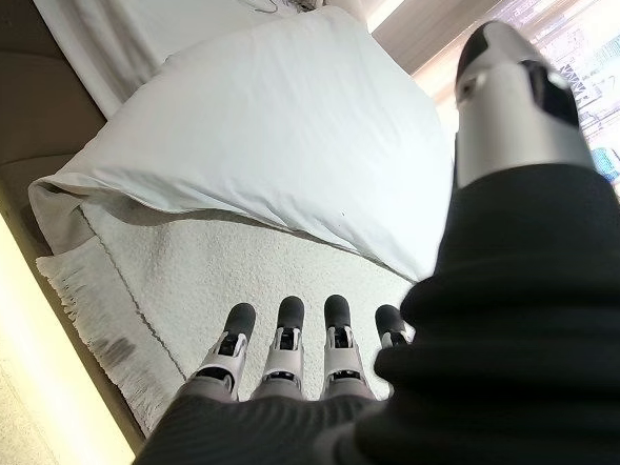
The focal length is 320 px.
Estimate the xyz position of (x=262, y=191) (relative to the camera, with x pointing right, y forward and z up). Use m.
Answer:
(-0.059, 0.415, 0.052)

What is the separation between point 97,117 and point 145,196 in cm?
26.1

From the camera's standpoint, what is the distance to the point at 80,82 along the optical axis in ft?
1.779

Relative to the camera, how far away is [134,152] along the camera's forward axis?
1.259 ft

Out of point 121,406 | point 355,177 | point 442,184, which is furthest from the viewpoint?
point 442,184

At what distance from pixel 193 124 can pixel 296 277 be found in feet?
0.787

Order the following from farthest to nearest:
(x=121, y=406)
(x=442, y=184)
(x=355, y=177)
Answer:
(x=442, y=184), (x=355, y=177), (x=121, y=406)

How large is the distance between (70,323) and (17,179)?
21.2 centimetres

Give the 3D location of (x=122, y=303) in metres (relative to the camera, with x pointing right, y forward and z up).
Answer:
(-0.222, 0.390, -0.085)

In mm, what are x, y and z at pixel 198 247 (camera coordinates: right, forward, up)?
(-141, 416, -20)

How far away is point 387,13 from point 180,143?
2358 mm

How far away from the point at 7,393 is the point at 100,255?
271 millimetres

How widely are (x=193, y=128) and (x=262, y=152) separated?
0.092 m

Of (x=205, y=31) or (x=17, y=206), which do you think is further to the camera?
(x=205, y=31)

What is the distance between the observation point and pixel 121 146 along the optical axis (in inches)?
15.14

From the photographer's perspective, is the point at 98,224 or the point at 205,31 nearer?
the point at 98,224

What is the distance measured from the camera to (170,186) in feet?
1.253

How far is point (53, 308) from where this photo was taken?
40.5 cm

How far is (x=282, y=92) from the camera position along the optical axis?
53.2cm

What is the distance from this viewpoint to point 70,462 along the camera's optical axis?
0.457 metres

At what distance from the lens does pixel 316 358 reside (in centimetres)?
40.3

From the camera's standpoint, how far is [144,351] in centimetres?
38.1

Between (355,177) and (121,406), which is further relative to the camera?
(355,177)
